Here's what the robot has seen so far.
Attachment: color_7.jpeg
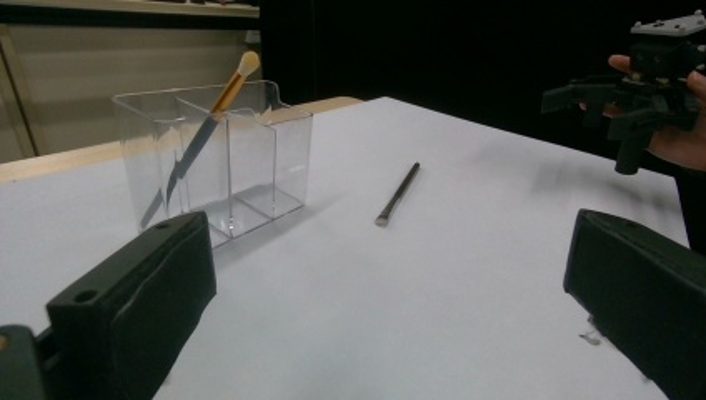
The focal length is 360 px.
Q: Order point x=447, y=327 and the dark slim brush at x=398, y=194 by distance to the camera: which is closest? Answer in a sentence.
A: Checking point x=447, y=327 against the dark slim brush at x=398, y=194, the one with less depth is point x=447, y=327.
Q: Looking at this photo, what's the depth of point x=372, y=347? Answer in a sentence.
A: The distance from the camera to point x=372, y=347 is 205 mm.
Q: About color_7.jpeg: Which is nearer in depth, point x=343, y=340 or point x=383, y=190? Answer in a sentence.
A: For point x=343, y=340 versus point x=383, y=190, closer to the camera is point x=343, y=340.
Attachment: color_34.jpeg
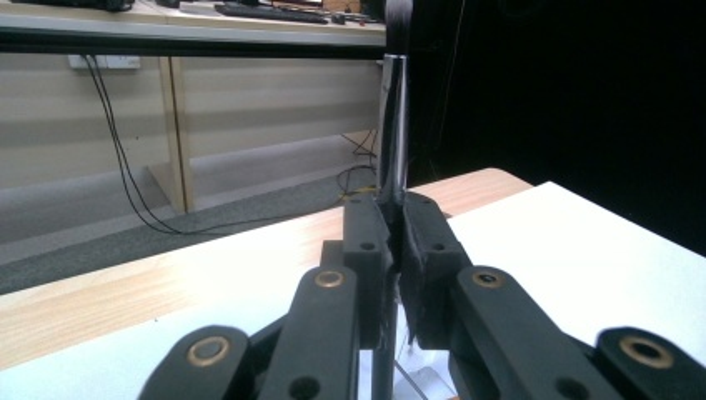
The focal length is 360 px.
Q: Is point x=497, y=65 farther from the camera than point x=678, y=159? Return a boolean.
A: True
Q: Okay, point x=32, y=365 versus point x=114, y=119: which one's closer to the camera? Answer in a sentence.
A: Of point x=32, y=365 and point x=114, y=119, the one in front from the camera's view is point x=32, y=365.
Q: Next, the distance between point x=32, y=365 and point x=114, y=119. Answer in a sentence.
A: Point x=32, y=365 and point x=114, y=119 are 1108 mm apart.
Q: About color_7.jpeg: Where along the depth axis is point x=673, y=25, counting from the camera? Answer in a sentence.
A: The image puts point x=673, y=25 at a depth of 363 mm.
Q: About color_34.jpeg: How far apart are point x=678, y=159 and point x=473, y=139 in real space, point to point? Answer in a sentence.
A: As the crow flies, point x=678, y=159 to point x=473, y=139 is 644 mm.
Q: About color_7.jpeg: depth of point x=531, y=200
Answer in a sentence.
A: The depth of point x=531, y=200 is 406 mm.
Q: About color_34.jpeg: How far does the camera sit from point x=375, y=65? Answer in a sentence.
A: The depth of point x=375, y=65 is 1734 mm.
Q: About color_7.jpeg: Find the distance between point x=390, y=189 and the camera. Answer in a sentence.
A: The camera is separated from point x=390, y=189 by 387 mm.
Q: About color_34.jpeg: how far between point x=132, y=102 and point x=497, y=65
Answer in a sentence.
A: The actual distance between point x=132, y=102 and point x=497, y=65 is close to 1254 mm.
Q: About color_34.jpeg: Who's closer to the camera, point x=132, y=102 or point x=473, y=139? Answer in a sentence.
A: Between point x=473, y=139 and point x=132, y=102, the nearer to the camera turns out to be point x=132, y=102.
